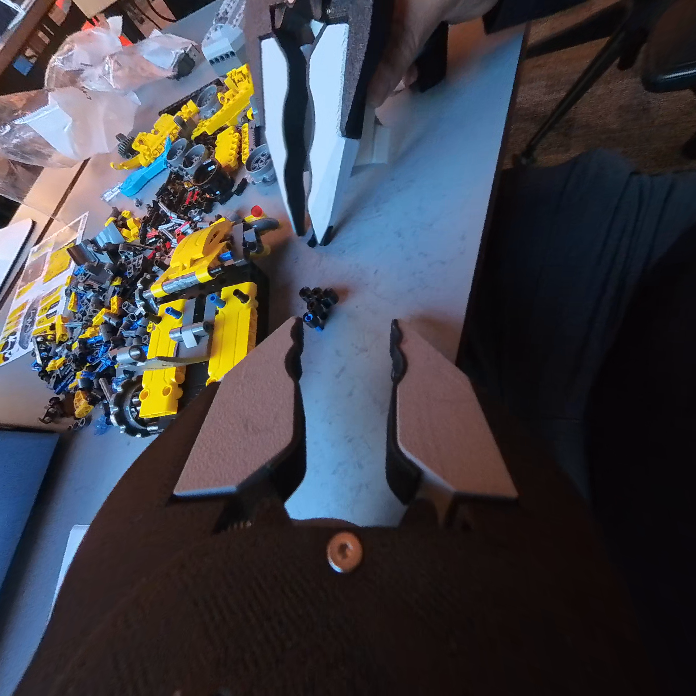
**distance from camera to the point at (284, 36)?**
157 millimeters

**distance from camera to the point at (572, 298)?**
214 millimeters

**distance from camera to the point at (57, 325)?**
301 millimeters

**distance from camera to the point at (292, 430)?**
76 millimeters

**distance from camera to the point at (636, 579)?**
142 millimeters

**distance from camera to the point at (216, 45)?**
312 millimeters

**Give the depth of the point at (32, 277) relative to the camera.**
384 millimeters

